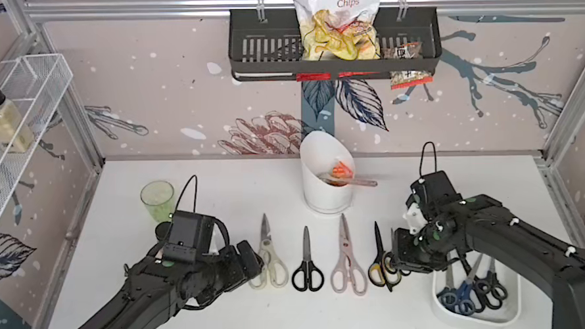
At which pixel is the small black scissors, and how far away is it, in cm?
(309, 277), 100.2 cm
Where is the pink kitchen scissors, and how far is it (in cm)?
(349, 277), 100.3 cm
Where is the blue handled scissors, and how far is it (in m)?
(458, 299), 0.948 m
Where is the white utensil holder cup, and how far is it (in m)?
(328, 169), 1.111 m
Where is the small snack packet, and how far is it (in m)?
(401, 79), 0.910 m
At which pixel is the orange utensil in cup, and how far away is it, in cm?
(341, 175), 108.6 cm
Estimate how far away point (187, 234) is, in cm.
70.1
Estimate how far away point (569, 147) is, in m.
1.206
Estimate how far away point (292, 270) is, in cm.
101.7
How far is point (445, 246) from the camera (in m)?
0.785
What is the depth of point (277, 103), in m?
1.176
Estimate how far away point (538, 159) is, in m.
1.252
